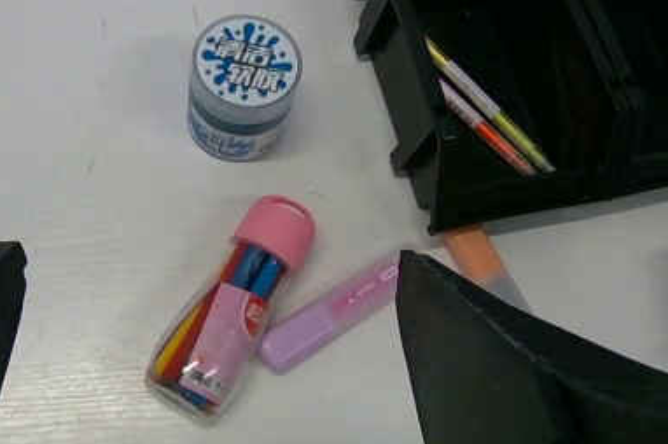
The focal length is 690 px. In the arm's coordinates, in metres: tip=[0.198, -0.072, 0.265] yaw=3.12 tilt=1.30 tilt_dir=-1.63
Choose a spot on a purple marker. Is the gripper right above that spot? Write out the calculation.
Purple marker: pixel (294, 338)
Going straight down, the gripper lands at: (175, 389)
Offset right in the picture: about 0.066 m
Offset up in the picture: about 0.031 m
Picture right, in the arm's axes = (cos(yaw), sin(yaw)) = (cos(3.12), sin(3.12)) = (-1.000, 0.022)
Picture up, in the arm's axes = (-sin(yaw), cos(yaw)) = (-0.022, -1.000)
Move = offset right * picture right + offset up * picture up = 0.066 * (-1.000, 0.022) + 0.031 * (-0.022, -1.000) = (-0.067, -0.030) m
Goal = tip + move = (0.198, -0.072) + (-0.067, -0.030) = (0.131, -0.102) m
Distance to move = sqrt((-0.067)^2 + (-0.030)^2) = 0.073 m
Lined up (within 0.02 m)? 0.073 >= 0.02, so no
